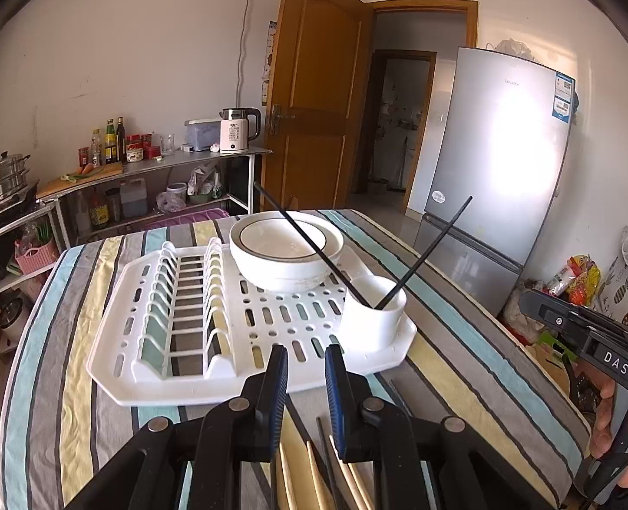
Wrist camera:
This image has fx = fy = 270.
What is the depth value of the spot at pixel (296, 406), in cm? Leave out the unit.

22.7

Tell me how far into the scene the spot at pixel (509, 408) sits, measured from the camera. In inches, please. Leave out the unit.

9.0

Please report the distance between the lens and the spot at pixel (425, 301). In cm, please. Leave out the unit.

40.5

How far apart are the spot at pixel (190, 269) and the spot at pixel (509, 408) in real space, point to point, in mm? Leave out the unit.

499

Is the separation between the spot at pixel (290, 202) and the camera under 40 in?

no

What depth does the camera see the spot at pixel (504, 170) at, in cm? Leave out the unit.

74.9

